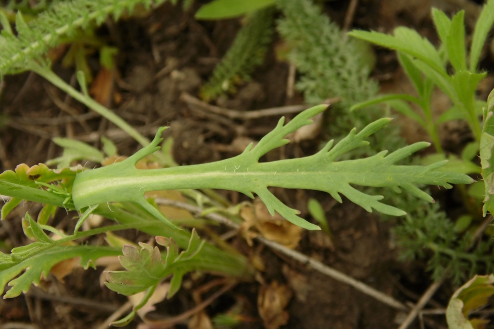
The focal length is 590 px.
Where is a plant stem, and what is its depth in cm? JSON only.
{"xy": [88, 102], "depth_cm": 12.8}
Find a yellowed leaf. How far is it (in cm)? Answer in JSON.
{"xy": [268, 226], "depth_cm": 12.5}
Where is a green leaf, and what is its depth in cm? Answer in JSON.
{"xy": [273, 173], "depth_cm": 9.8}
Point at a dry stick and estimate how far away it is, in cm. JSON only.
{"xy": [295, 256], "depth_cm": 12.4}
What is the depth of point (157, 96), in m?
0.159
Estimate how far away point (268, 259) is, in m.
0.134
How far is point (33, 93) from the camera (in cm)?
16.9
